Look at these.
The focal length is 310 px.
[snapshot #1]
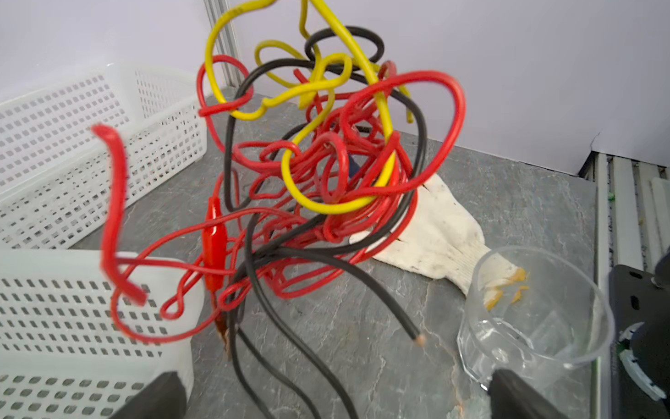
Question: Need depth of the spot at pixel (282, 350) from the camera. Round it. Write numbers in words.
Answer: Twenty-eight centimetres.

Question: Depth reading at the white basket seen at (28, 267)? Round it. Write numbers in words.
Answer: Twenty-two centimetres.

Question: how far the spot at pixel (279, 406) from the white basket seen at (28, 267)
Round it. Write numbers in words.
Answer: Twenty-one centimetres.

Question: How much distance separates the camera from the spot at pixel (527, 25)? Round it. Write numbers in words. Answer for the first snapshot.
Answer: Forty-two centimetres.

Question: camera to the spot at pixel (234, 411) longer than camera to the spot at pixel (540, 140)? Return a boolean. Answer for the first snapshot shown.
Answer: False

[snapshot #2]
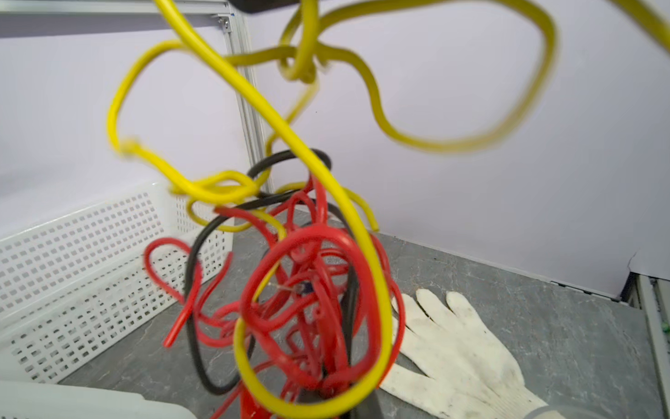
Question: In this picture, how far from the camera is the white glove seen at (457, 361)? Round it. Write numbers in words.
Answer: Thirty-three centimetres.

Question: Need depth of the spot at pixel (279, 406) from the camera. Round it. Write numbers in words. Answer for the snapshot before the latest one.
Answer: Twenty-five centimetres.

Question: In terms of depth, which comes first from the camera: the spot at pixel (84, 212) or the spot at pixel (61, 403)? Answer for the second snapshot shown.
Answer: The spot at pixel (61, 403).

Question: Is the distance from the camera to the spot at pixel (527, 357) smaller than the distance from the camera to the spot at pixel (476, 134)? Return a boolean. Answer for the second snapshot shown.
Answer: True

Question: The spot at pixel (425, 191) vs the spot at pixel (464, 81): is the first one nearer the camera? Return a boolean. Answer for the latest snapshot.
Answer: False

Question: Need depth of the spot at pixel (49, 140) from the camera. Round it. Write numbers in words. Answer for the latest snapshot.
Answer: Forty-seven centimetres.

